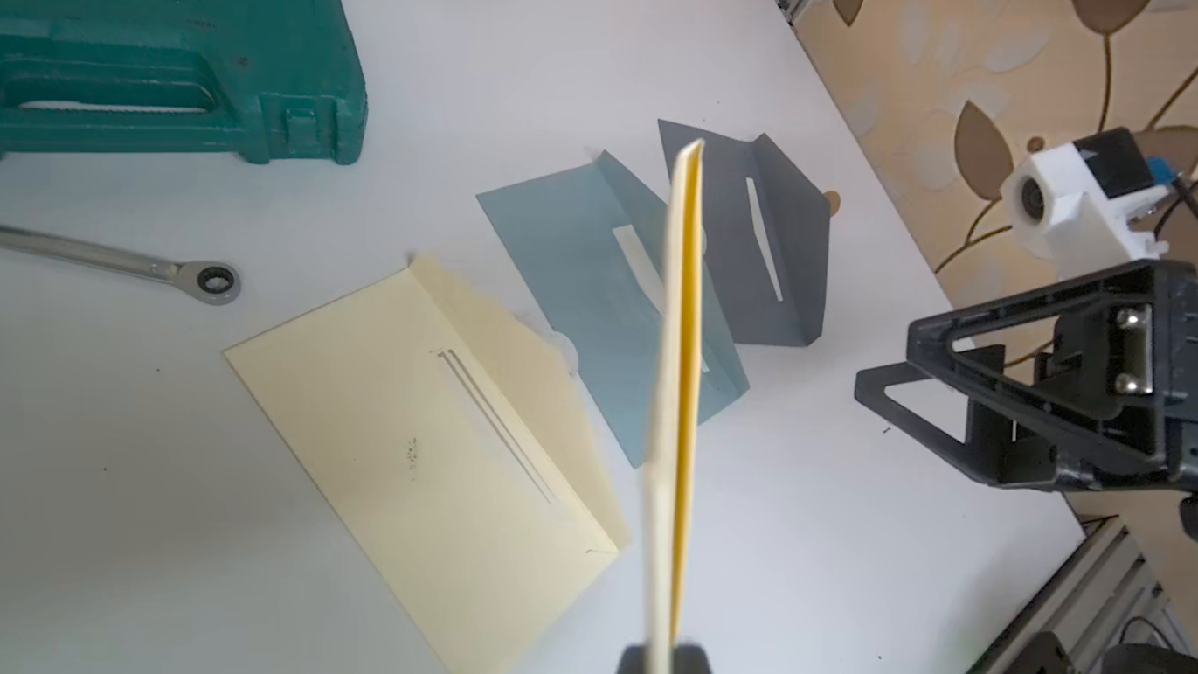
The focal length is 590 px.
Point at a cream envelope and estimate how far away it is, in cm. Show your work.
Pixel: (425, 406)
Opposite edges: (349, 295), (570, 604)
Apparent size = √((570 - 349)² + (604 - 295)²) = 380 px
Physical size ≈ 21.7 cm
Depth = focal length · physical size / apparent size = 590 · 21.7 / 380 = 33.7 cm
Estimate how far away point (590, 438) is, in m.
0.386
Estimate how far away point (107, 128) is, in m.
0.307
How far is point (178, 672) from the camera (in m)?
0.255
